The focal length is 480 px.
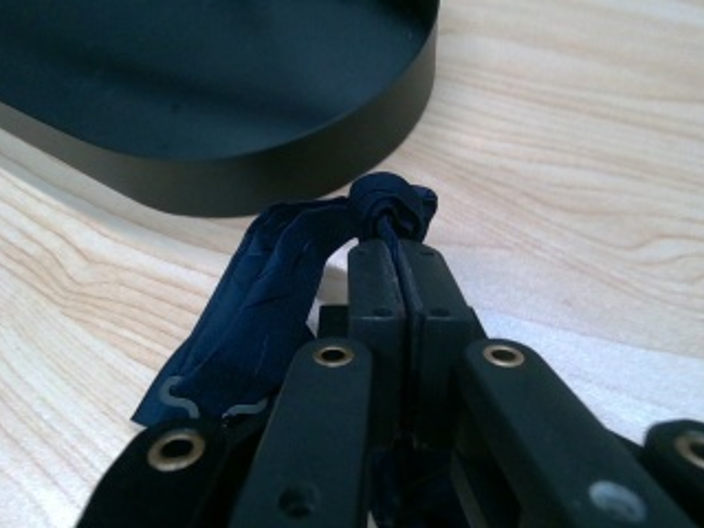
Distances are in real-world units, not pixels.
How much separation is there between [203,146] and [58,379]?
0.095m

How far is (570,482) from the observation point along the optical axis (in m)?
0.049

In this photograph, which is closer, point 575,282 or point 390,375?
point 390,375

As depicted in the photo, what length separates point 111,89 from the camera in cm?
20.7

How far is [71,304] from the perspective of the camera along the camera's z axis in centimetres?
15.5

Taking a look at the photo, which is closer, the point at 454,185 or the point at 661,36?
the point at 454,185

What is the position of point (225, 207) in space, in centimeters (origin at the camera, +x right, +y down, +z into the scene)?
(-4.2, -1.9, 16.1)

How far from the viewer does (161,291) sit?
0.506 ft

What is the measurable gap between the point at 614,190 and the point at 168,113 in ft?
0.560

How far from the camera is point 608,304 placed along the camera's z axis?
137mm

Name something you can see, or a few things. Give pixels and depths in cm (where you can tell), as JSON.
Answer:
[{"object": "dark blue cloth strip", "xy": [254, 320]}, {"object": "tray wall", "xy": [249, 166], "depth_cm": 14.3}]

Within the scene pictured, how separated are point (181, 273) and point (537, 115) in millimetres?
139

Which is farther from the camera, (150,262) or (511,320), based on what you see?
(150,262)

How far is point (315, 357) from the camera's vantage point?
0.237 feet

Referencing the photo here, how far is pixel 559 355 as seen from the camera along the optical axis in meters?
0.131

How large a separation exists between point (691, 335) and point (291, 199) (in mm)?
125

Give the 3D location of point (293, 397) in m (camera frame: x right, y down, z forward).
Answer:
(-0.008, 0.018, 0.064)

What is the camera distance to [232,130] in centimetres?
18.6
